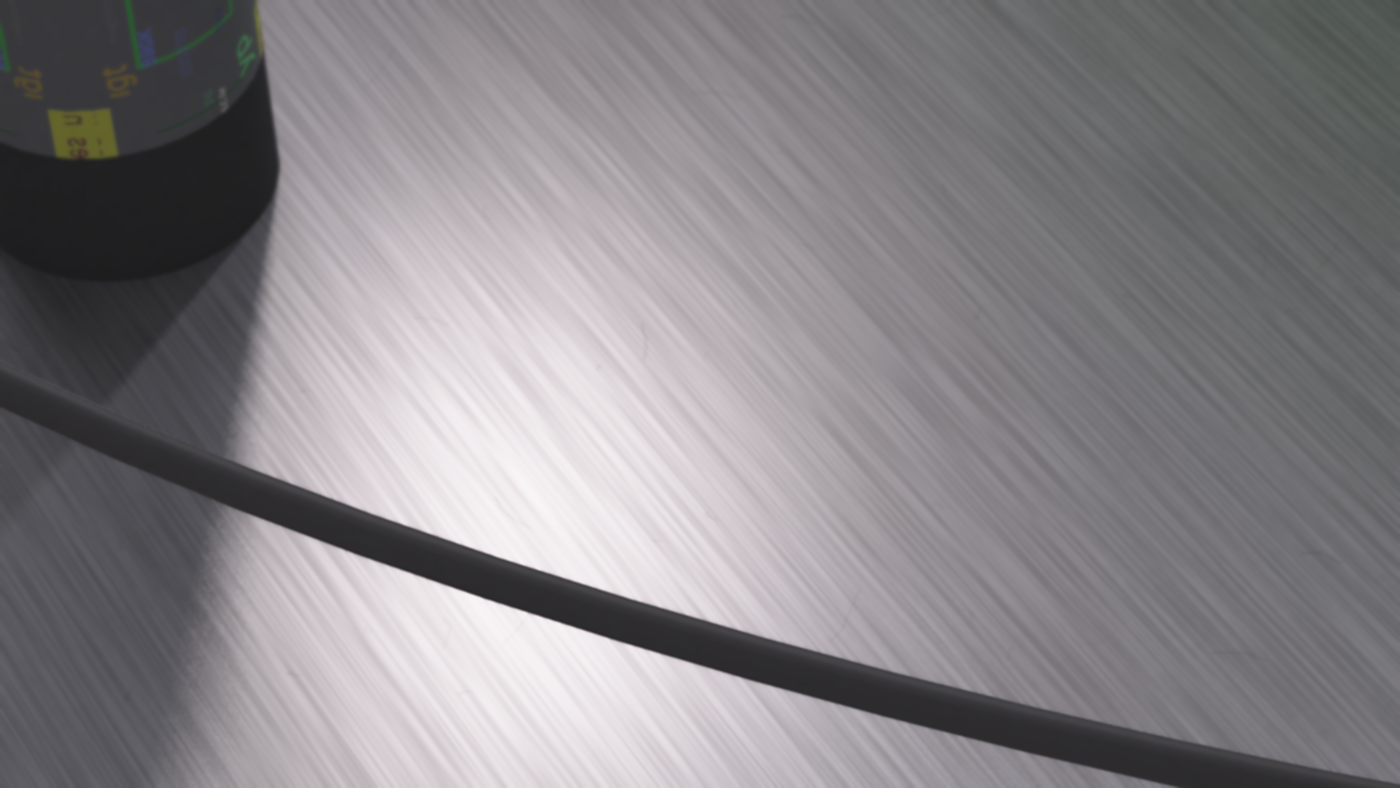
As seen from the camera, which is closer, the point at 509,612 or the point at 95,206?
the point at 509,612

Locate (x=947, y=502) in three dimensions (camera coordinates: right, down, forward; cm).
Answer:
(5.6, 2.5, 93.0)

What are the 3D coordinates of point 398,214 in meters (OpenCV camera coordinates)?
(-0.074, -0.044, 1.005)

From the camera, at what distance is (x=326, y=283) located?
0.988m

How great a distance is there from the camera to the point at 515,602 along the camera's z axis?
60.5 cm

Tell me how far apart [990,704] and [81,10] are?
41.4cm

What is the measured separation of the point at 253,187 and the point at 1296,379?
25.5 centimetres

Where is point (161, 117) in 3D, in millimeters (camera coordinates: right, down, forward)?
(-126, -65, 960)

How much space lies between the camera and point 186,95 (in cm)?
96.0

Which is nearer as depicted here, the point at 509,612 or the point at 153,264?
the point at 509,612

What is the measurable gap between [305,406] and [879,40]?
187 mm

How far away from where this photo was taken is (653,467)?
94.1 cm

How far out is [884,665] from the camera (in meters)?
0.896

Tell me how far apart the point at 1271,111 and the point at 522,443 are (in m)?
0.213

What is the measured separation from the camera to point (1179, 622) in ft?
2.959

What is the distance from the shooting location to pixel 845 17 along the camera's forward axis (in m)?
1.052

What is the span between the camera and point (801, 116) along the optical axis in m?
1.025

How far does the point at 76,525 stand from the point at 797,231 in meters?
0.189

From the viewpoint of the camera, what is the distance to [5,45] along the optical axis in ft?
3.092

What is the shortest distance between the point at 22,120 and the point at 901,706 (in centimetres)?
43.0
